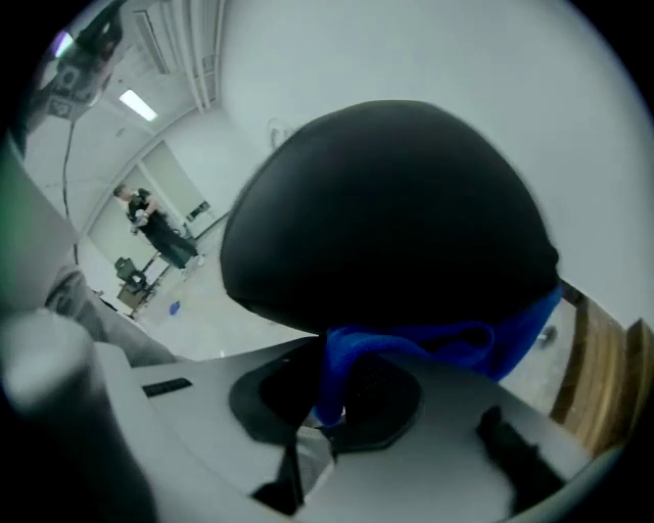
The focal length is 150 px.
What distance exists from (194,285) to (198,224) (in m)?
2.676

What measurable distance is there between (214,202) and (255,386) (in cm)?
454.0

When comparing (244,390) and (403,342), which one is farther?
(403,342)

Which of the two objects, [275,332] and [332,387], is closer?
[332,387]

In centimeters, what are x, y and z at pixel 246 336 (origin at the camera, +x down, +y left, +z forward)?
(44.0, 48.4, 80.1)

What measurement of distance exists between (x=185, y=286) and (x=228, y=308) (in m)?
1.404

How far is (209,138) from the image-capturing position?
2441 millimetres

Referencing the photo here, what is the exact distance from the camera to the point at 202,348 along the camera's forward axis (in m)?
0.835

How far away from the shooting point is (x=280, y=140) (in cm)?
65.3

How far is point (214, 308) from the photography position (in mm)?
1104

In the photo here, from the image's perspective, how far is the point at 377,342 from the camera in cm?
8.3

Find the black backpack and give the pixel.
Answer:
(388, 214)

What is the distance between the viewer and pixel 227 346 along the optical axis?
0.791 meters

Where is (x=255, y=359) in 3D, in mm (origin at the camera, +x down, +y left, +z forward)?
(49, 37, 67)

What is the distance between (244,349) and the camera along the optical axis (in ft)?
2.425

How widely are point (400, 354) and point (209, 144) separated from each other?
460.6 cm

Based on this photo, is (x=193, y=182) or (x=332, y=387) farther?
(x=193, y=182)

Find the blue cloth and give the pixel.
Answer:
(454,342)

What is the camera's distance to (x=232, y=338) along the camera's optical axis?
0.823 m
